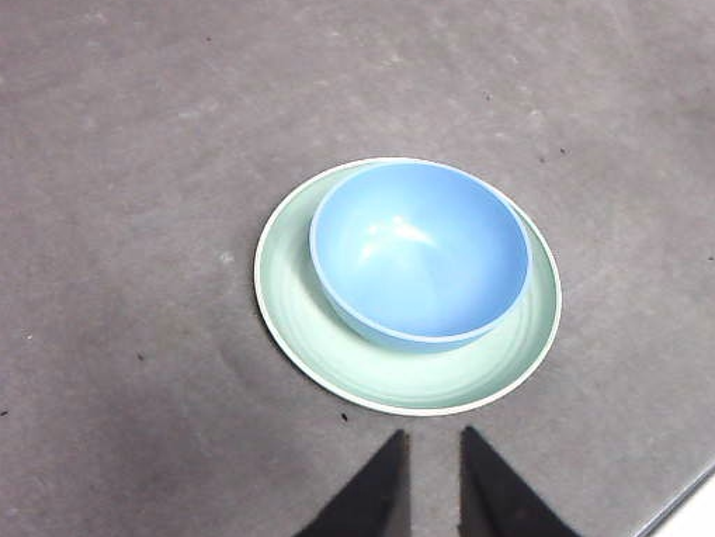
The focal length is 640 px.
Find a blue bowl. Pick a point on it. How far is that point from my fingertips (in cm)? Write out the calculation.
Where the fingertips would meet: at (441, 447), depth ≈ 12.3 cm
Blue bowl: at (420, 252), depth ≈ 44.7 cm
Forward = object depth - fingertip depth = 44.7 - 12.3 = 32.4 cm
Right of the fingertips ≈ -1.2 cm
Down from the fingertips ≈ -5.9 cm
Straight-line distance = √(forward² + right² + down²) = √(32.4² + (-1.2)² + (-5.9)²) = 33.0 cm
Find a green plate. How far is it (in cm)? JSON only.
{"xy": [408, 384], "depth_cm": 39.3}
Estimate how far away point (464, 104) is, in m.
0.547
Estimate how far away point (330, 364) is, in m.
0.386
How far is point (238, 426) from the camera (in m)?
0.364
